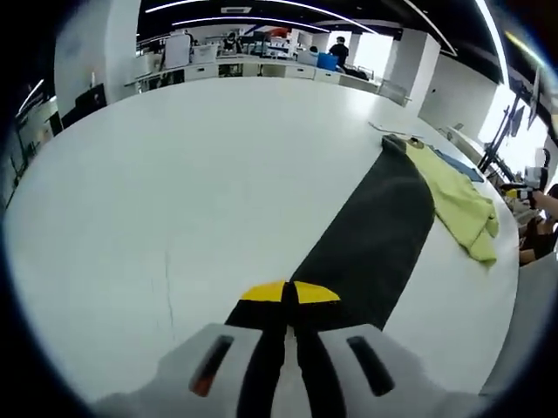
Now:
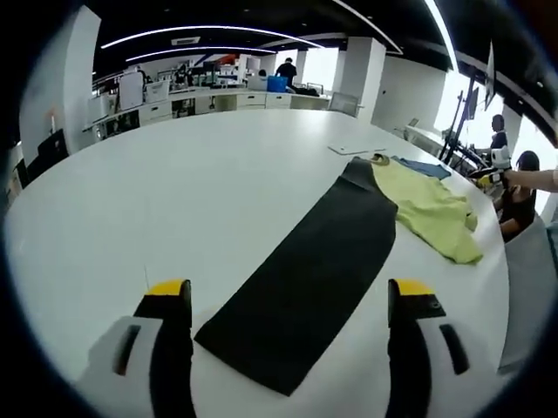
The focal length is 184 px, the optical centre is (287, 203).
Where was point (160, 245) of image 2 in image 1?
[196, 167]
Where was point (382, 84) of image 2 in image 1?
[432, 82]
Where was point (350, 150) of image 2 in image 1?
[388, 128]
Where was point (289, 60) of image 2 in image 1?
[342, 40]
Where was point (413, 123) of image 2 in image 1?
[458, 127]
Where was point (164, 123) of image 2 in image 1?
[211, 80]
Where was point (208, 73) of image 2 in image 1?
[258, 43]
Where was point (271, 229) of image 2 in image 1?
[301, 170]
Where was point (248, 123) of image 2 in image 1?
[295, 89]
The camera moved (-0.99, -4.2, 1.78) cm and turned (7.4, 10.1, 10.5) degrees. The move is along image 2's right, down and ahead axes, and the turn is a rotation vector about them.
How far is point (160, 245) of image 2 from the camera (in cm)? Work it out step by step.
Same point in image 1: (196, 167)
Lens distortion: too large to triangulate
Depth ≈ 16.9 cm
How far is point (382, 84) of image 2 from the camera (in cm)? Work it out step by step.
Same point in image 1: (432, 82)
Lens distortion: too large to triangulate
Depth ≈ 384.3 cm
